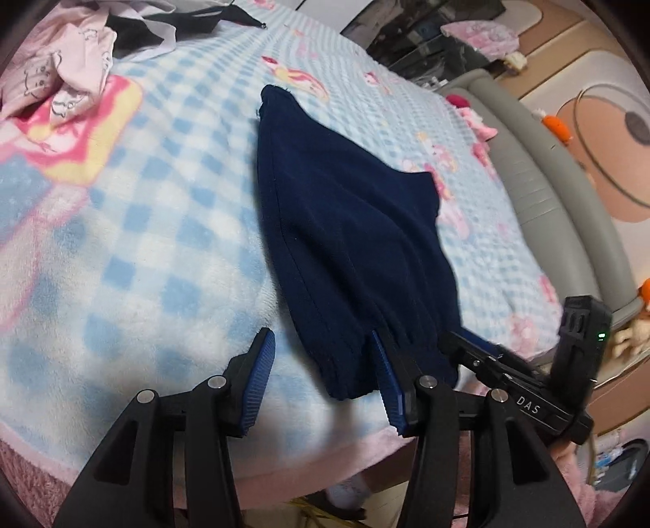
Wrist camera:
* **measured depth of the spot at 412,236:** 20 centimetres
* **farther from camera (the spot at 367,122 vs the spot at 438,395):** the spot at 367,122
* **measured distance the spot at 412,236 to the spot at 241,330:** 16 centimetres
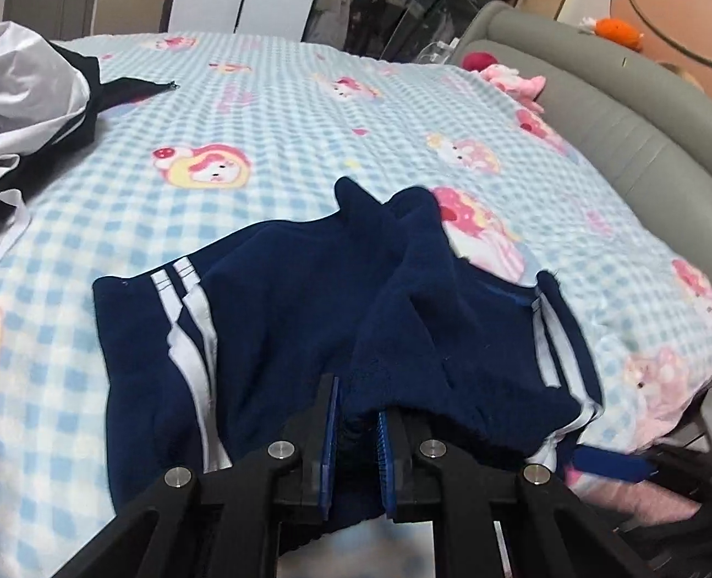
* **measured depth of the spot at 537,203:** 54 centimetres
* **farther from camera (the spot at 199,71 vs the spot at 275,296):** the spot at 199,71
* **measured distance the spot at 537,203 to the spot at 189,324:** 59 centimetres
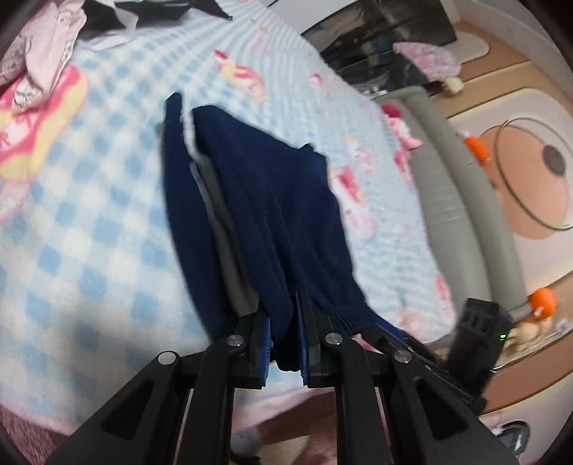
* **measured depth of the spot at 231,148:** 16 centimetres
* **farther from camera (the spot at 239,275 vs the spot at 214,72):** the spot at 214,72
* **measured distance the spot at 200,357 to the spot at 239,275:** 7 centimetres
